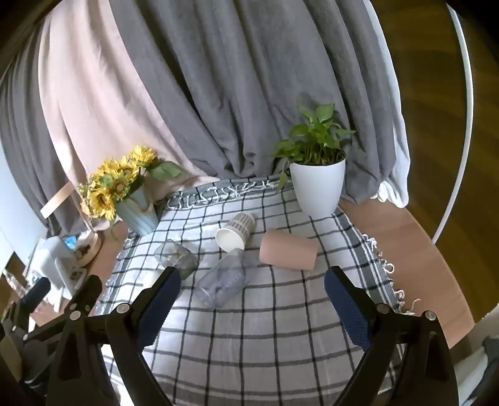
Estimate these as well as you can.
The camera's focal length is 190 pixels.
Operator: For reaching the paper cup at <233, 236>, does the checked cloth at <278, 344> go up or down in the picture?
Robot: Up
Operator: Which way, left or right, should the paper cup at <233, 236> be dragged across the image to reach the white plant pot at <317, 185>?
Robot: Right
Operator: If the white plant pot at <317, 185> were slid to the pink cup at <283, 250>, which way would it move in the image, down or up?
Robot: Down
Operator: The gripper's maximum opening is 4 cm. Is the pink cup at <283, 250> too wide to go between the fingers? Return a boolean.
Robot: True
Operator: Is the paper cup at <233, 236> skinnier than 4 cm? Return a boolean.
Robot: False
